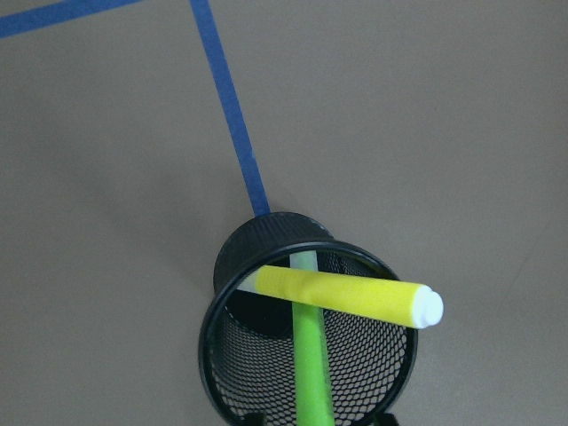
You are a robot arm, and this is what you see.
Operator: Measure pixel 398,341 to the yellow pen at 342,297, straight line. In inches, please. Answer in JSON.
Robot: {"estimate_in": 1.5}
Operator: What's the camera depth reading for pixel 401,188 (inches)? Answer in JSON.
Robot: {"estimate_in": 10.2}
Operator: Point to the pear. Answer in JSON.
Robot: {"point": null}
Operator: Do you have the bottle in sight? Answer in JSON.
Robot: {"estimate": false}
